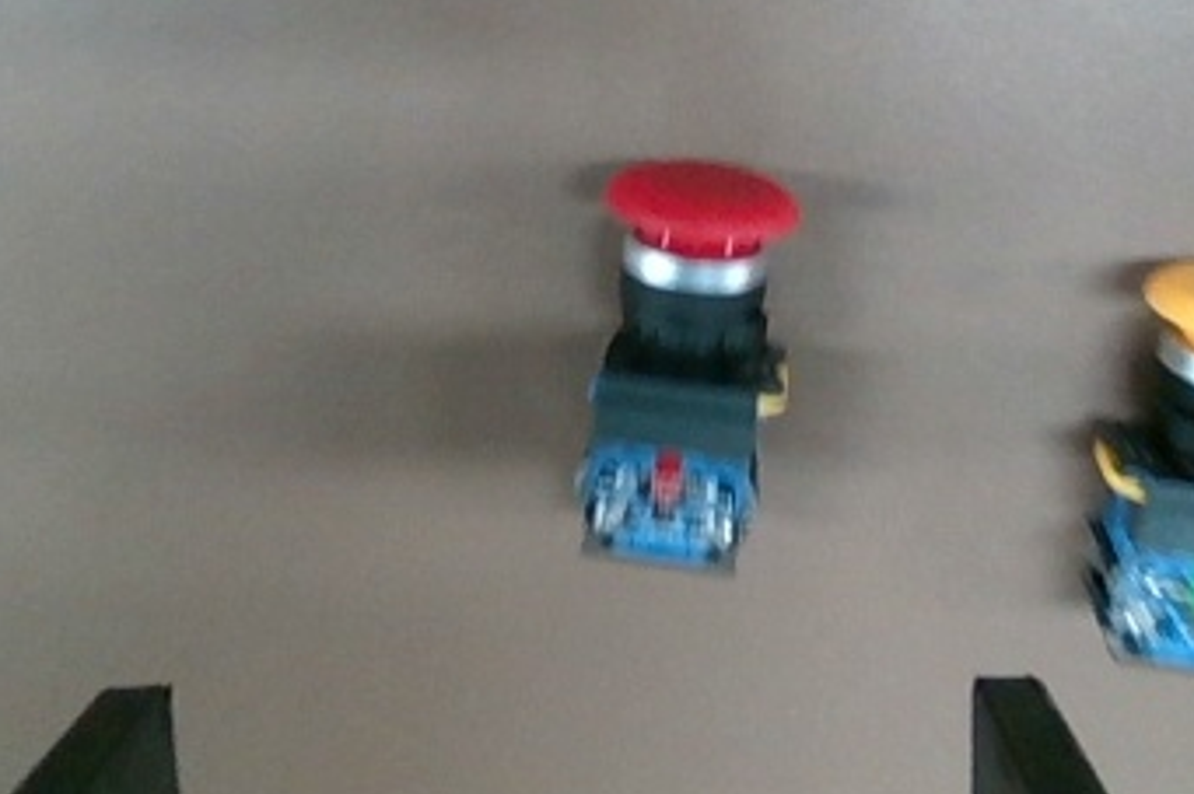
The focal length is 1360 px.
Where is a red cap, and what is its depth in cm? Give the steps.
Location: (698, 208)
Opposite edges: (611, 209), (800, 209)
Apparent span = 800 - 611 = 189 px
Actual span ≈ 3.7 cm
Depth = focal length · actual span / apparent span = 1360 · 3.7 / 189 = 26.6 cm
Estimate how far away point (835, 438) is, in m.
0.293
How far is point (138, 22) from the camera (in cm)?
28.7
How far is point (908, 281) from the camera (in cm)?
28.4
